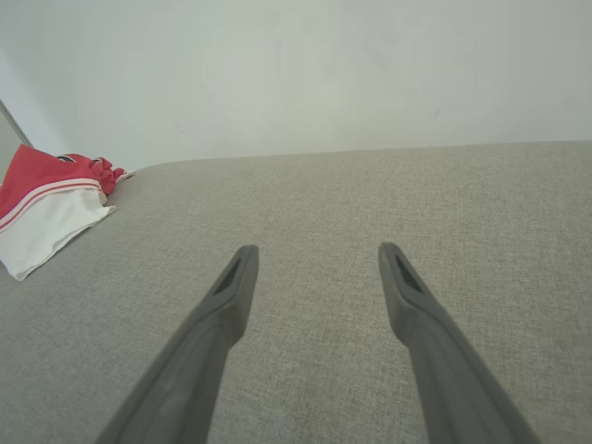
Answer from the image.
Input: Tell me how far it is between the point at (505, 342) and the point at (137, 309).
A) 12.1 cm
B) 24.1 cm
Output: B
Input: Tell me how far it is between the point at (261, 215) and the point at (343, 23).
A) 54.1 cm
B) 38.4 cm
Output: B
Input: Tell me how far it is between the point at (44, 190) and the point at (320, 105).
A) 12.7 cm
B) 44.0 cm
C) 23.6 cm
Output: B
